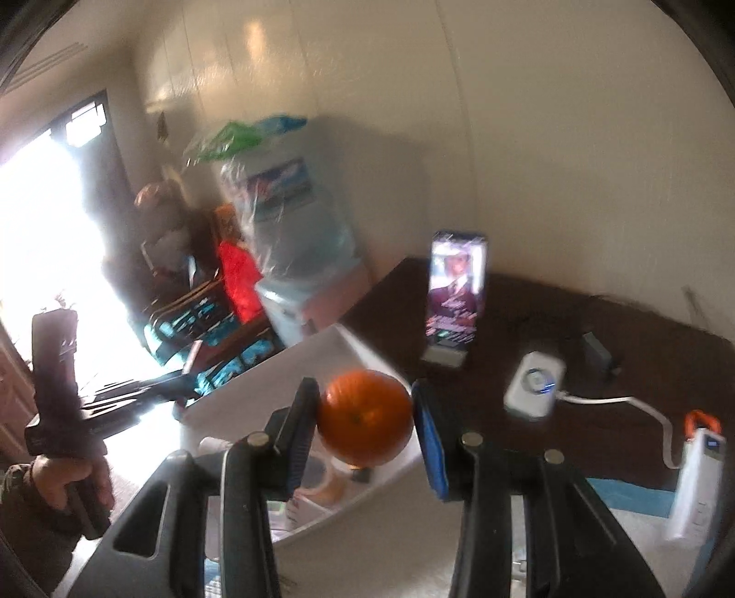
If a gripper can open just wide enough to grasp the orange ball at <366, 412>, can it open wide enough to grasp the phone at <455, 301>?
No
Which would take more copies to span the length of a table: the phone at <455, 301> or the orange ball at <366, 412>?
The orange ball
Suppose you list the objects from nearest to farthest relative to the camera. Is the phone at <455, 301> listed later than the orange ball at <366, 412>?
Yes
